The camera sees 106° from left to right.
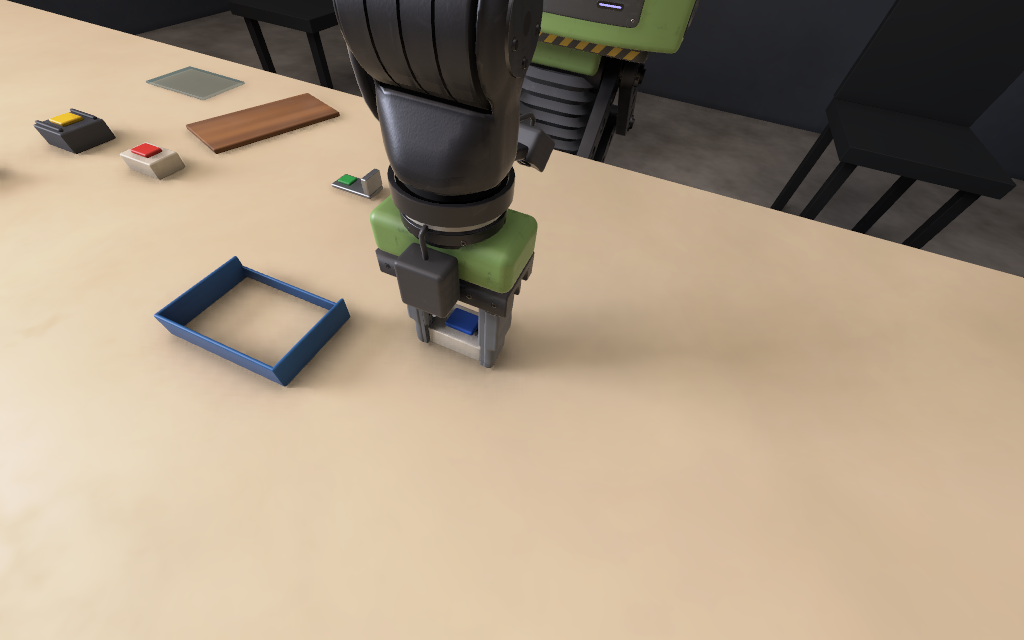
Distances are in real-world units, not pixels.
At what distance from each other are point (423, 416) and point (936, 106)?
2.154 metres

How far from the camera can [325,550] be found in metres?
0.235

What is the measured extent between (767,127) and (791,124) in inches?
6.78

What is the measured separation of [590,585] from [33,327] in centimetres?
47.7

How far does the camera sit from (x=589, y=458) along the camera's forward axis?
0.928ft

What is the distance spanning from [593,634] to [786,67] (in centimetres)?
313.9

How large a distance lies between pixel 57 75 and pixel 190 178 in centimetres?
42.2

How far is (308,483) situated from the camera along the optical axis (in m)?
0.259

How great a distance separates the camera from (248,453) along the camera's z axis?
0.268 meters

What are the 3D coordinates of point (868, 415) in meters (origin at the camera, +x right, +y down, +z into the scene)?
(0.298, 0.080, 0.323)

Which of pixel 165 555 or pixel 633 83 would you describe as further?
pixel 633 83

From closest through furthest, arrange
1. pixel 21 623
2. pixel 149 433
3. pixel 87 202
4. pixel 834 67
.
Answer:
1. pixel 21 623
2. pixel 149 433
3. pixel 87 202
4. pixel 834 67

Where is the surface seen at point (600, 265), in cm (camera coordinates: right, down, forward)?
(9.6, -5.9, 41.7)

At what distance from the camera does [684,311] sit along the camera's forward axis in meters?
0.383

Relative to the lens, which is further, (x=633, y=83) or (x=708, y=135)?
(x=708, y=135)

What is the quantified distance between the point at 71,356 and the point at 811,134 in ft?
10.993

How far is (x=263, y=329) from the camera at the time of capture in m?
0.334

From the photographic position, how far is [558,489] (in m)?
0.268

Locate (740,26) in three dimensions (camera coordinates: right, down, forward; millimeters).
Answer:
(1345, -1727, 2273)

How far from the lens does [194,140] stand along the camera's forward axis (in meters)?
0.518

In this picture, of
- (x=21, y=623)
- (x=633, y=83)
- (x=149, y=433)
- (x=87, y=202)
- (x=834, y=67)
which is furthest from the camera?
(x=834, y=67)

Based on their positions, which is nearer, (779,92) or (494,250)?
(494,250)

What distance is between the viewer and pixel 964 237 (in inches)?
72.53
